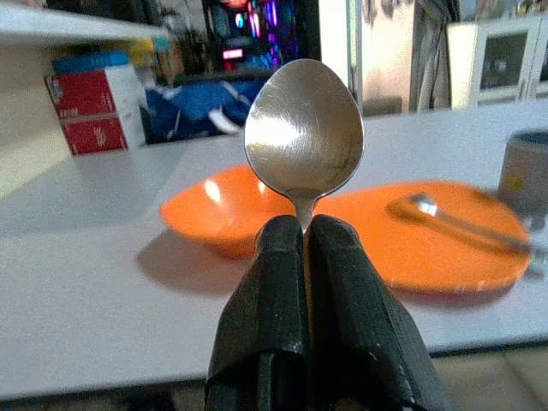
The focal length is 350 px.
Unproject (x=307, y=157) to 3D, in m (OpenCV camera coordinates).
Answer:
(0.011, -0.018, 0.128)

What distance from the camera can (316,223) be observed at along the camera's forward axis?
3.76 inches

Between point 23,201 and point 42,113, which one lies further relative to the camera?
point 42,113

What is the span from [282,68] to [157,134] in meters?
0.915

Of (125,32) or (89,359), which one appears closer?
(89,359)

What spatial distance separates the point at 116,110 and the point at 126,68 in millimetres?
146

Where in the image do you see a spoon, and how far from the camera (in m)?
(303, 136), 0.131 m

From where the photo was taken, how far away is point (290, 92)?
137 mm

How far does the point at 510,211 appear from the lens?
0.386m

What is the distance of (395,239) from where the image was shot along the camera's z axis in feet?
1.270

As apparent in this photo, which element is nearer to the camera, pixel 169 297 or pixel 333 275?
pixel 333 275

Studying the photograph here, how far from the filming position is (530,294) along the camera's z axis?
0.298 metres

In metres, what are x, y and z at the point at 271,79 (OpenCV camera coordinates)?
(-0.003, -0.051, 0.140)

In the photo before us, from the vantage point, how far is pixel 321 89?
0.442 feet

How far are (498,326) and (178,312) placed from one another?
10.52 inches

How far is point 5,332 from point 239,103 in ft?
2.531

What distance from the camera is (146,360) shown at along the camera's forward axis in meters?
0.271

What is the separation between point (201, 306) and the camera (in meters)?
0.321

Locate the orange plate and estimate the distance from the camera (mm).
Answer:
(446,230), 385 mm
